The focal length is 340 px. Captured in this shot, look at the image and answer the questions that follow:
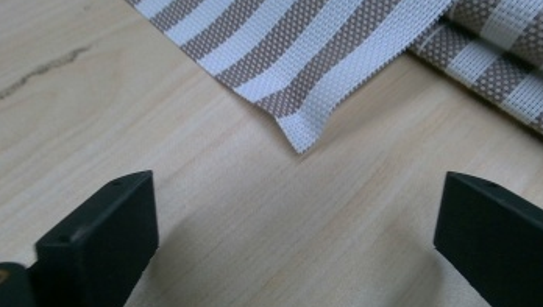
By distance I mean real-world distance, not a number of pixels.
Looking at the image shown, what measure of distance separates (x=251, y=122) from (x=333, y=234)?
49 mm

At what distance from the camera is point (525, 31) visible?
11.2 cm

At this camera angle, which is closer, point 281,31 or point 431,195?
point 431,195

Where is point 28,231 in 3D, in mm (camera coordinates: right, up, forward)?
(-76, -25, 103)

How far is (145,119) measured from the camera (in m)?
0.12

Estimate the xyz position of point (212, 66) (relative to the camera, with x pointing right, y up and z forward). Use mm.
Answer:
(-24, 35, 137)

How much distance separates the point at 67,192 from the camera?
0.11m

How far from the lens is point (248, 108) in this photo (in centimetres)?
12.8

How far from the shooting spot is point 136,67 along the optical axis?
0.447ft

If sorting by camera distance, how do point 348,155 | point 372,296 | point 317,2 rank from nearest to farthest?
point 372,296 < point 348,155 < point 317,2

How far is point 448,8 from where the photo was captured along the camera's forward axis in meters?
0.12

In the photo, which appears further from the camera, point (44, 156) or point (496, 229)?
point (44, 156)

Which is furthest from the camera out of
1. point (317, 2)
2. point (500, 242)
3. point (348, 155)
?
point (317, 2)

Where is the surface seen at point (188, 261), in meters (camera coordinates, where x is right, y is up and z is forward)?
(-0.025, -0.032, 0.100)

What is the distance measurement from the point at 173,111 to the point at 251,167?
0.04 metres

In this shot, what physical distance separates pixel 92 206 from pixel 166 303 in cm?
4.1

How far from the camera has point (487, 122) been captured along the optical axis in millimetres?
127

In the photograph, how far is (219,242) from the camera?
103 mm

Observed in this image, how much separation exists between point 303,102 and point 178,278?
0.244 ft

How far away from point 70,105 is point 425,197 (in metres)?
0.13

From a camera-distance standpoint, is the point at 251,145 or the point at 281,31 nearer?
the point at 251,145

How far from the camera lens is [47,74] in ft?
0.44

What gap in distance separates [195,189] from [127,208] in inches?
1.53
